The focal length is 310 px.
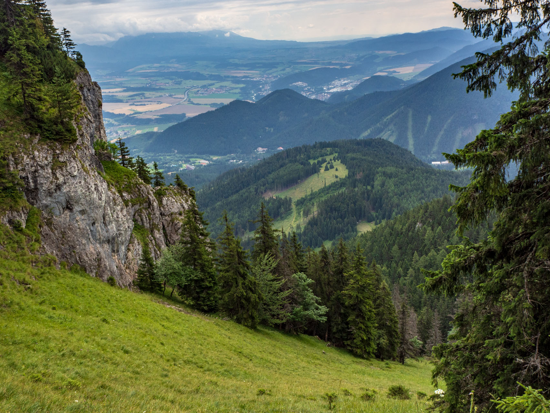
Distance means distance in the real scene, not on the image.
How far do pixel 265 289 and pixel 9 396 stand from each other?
31.8 metres

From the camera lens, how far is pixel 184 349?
76.0 ft

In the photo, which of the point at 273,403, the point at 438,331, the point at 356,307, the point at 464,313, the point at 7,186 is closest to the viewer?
the point at 464,313

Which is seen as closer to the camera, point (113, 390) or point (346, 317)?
point (113, 390)

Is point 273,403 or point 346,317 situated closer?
point 273,403

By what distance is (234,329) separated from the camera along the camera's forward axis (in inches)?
1334

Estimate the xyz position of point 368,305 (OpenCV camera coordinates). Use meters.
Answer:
(13.22, 14.02, 44.74)

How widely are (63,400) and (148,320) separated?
15.9 m

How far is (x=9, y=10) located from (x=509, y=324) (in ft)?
196

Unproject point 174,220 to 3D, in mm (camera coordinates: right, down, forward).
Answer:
(-18494, 2638, 56672)

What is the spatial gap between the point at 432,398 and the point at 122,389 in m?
13.4

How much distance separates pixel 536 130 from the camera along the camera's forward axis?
8733 mm

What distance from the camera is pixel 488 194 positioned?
8.96 meters

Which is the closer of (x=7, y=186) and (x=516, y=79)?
(x=516, y=79)

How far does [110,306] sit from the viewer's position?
2537 centimetres

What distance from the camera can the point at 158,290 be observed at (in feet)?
135

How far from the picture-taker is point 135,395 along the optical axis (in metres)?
13.8

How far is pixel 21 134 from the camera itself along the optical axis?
29580mm

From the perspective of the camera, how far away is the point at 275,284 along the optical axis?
40082 mm

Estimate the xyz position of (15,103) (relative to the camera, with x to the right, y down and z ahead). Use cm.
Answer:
(-2702, -1074, 3168)

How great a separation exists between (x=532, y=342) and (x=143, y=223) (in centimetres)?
4997

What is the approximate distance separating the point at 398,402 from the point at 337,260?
32.9 meters

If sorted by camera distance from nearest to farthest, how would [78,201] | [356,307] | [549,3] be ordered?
[549,3] < [78,201] < [356,307]
